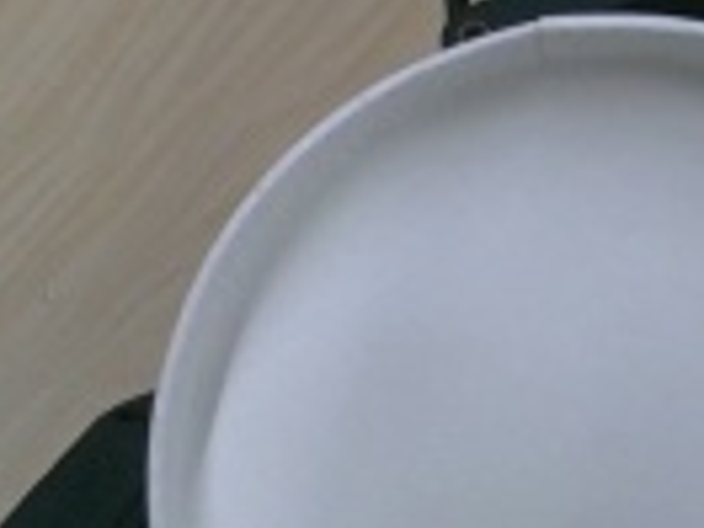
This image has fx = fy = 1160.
Input: how much farther is the spot at (114, 381) compared to the spot at (605, 93)
Output: around 0.21 metres
Input: Could you estimate how far the spot at (685, 72) is from the camera?
Output: around 0.08 metres
Input: Out of the spot at (429, 376) and the spot at (72, 114), which is closer in?
Output: the spot at (429, 376)
Input: Find the distance between the spot at (114, 381) and the spot at (429, 376).
Output: around 0.22 metres
Input: Work out how far the spot at (18, 264) is from the camera's viewpoint.
Output: around 0.30 metres
